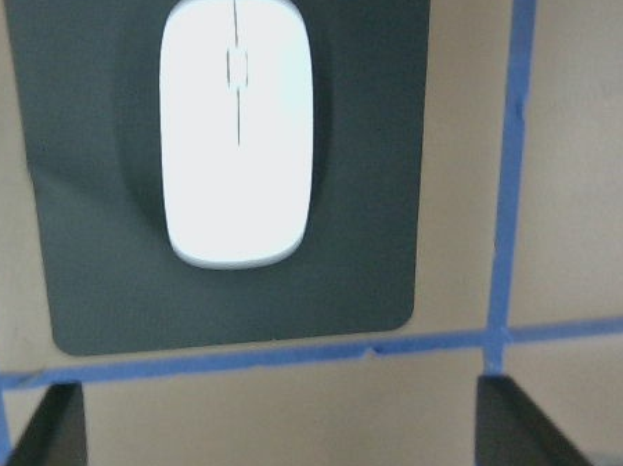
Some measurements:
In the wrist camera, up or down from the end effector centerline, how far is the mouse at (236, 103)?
0.070 m up in the tool frame.
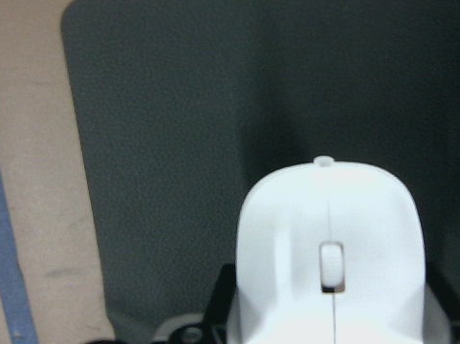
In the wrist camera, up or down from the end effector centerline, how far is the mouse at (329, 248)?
0.025 m up in the tool frame.
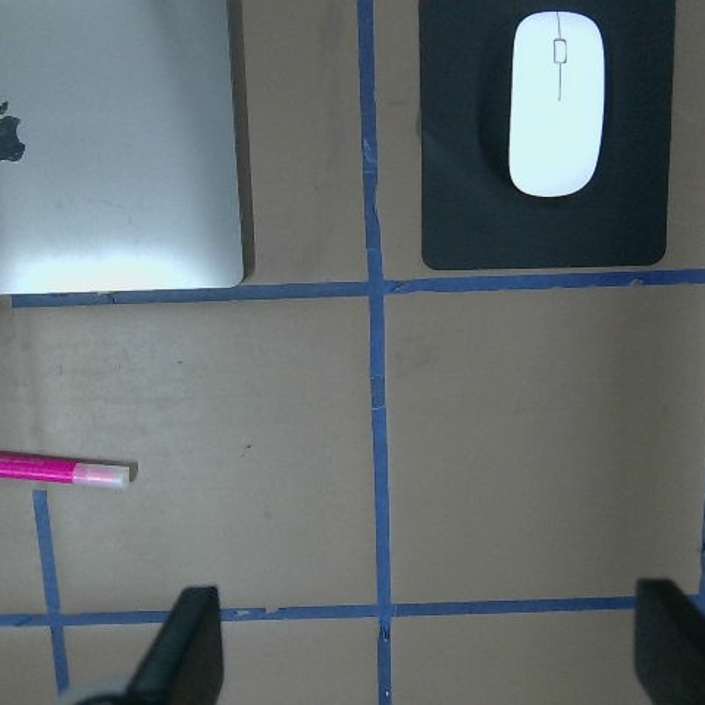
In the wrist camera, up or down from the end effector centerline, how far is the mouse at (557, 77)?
0.198 m up in the tool frame.
